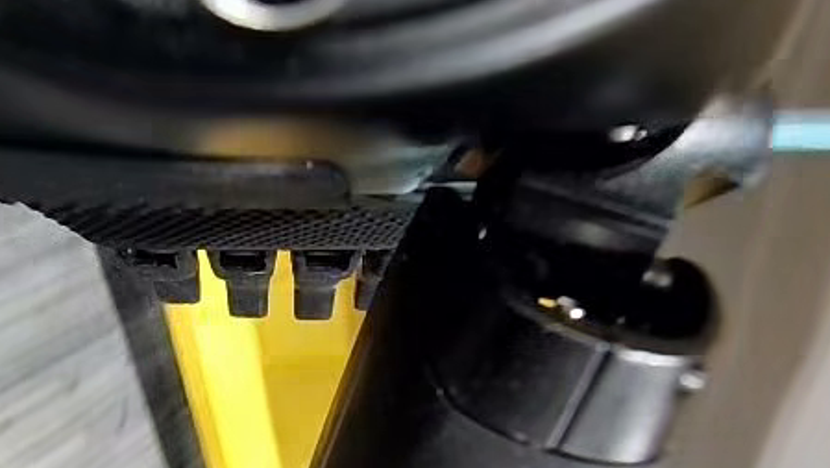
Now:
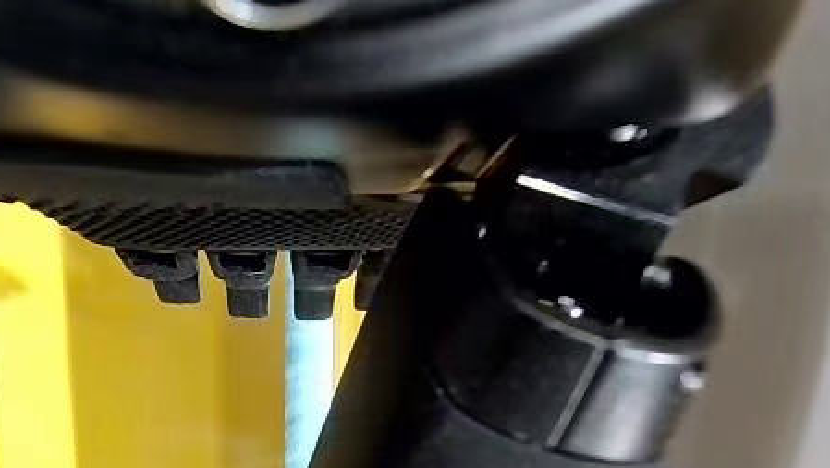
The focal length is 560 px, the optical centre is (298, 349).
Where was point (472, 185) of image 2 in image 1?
on the gripper
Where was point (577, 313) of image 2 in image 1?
on the gripper
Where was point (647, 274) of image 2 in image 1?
on the gripper
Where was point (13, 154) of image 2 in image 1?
on the gripper
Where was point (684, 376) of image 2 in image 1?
on the gripper
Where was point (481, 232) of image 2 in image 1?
on the gripper
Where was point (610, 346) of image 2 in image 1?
on the gripper
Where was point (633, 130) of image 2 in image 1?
on the gripper
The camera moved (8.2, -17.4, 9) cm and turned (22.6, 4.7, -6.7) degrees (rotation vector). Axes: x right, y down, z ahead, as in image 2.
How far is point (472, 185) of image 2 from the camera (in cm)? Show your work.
Match in image 1: it moves with the camera, so can't triangulate
Estimated depth: about 6.0 cm
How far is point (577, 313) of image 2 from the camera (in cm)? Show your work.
Match in image 1: it moves with the camera, so can't triangulate
Estimated depth: about 5.5 cm
